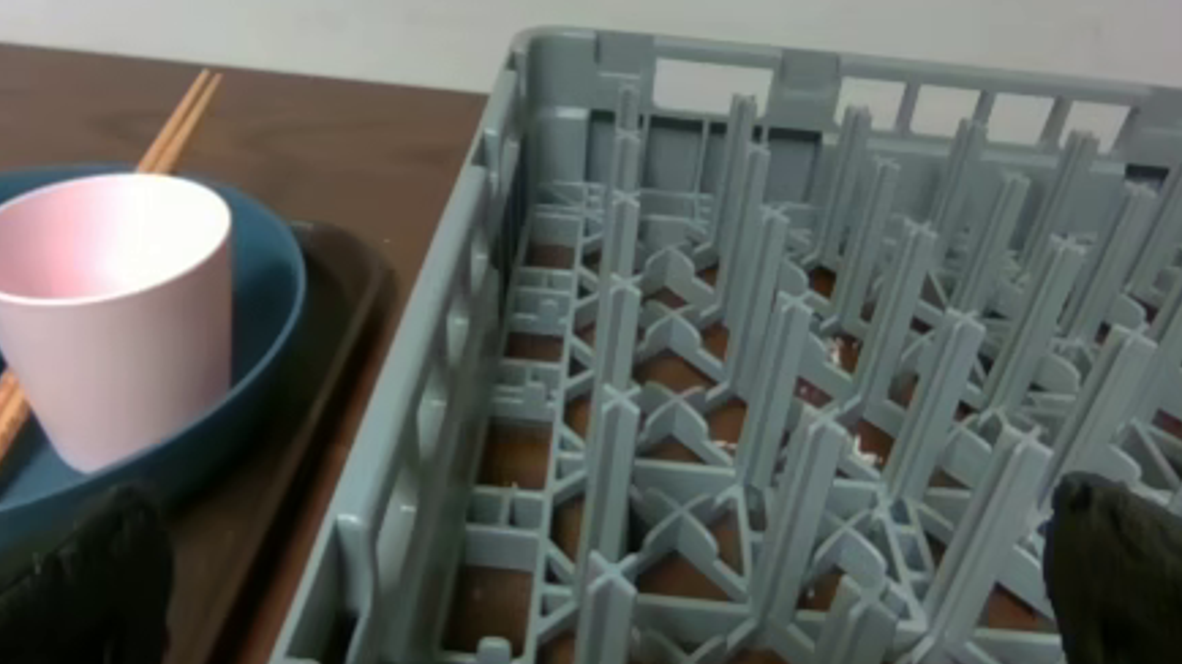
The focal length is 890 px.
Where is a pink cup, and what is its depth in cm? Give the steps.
Position in the image: (96, 262)
Endpoints: (64, 183), (187, 419)
Apparent size = sqrt((187 - 64)**2 + (419 - 183)**2) = 266 px
Real size ~ 8.9 cm
Depth = focal length * real size / apparent size = 890 * 8.9 / 266 = 29.8 cm
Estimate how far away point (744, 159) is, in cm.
41.4
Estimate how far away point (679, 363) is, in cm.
37.2
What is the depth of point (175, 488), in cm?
28.4
